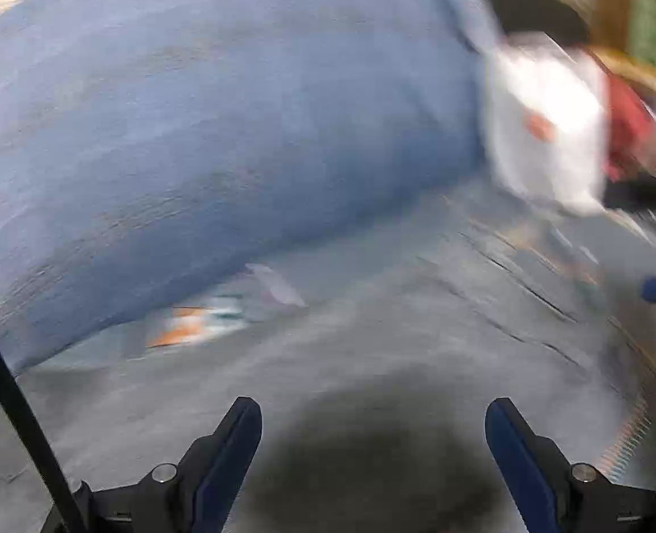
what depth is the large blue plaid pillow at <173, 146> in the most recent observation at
around 31.9 centimetres
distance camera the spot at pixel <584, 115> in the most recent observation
around 32.5 centimetres
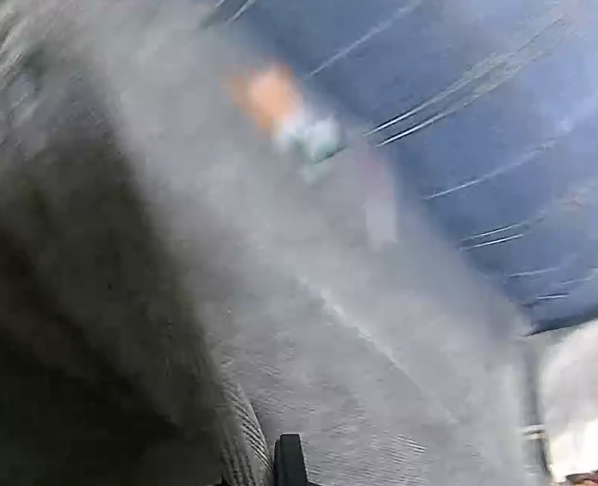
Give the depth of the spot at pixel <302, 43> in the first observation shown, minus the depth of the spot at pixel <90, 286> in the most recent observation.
22.3 centimetres
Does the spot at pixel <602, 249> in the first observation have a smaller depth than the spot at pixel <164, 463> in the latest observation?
no
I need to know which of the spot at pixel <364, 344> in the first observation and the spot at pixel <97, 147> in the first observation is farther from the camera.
the spot at pixel <97, 147> in the first observation
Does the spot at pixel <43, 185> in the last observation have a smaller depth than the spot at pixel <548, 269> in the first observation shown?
yes
